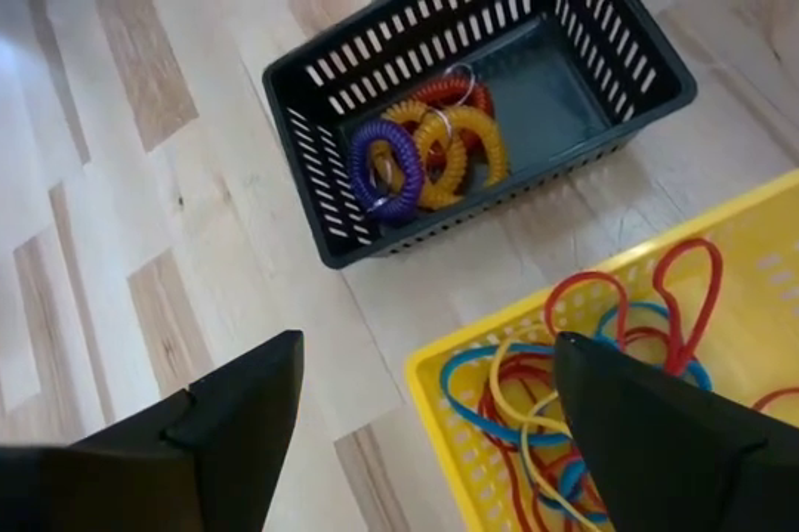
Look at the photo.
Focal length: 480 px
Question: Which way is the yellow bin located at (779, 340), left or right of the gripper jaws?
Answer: The answer is right.

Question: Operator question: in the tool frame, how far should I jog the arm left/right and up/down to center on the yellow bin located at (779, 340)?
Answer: Move 14.7 centimeters to the right and 3.8 centimeters down.

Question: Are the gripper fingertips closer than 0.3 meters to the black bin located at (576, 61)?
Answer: Yes.

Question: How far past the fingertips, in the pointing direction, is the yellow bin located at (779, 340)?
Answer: 7.2 centimeters ahead.

